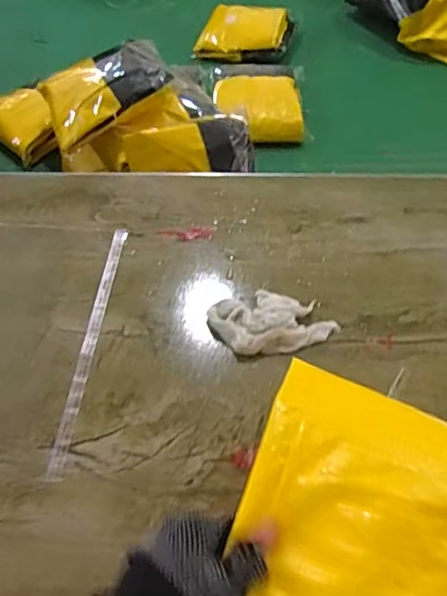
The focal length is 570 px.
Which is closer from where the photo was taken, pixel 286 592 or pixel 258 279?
pixel 286 592

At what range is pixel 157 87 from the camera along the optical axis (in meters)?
1.218

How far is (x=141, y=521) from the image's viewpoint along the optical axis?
47.9 centimetres

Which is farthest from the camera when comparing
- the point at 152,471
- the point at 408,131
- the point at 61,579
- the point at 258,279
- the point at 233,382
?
the point at 408,131

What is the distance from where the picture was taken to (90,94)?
1252 mm

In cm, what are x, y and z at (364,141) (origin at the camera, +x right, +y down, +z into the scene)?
(38.1, -42.4, 152.3)

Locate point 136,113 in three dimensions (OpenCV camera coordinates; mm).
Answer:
(-192, -405, 1245)

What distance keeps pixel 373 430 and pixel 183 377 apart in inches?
7.62

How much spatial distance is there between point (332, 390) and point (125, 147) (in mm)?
922

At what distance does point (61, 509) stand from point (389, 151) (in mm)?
1301

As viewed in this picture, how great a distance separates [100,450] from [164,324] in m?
0.144

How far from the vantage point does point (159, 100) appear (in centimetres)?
126.2

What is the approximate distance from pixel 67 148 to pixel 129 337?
2.630 ft

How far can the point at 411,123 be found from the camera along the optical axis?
62.11 inches

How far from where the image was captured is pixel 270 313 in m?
0.577

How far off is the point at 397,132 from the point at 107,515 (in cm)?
137.5

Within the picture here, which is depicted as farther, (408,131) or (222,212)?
(408,131)

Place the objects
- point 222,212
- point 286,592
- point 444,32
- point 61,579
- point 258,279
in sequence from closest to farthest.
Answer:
point 286,592 < point 61,579 < point 258,279 < point 222,212 < point 444,32

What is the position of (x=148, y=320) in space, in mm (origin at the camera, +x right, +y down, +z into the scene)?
(-78, 23, 603)

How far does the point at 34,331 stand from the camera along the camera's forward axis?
0.598m

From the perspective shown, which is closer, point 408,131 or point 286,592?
point 286,592

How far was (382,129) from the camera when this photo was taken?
1557mm

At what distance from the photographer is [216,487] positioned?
495mm
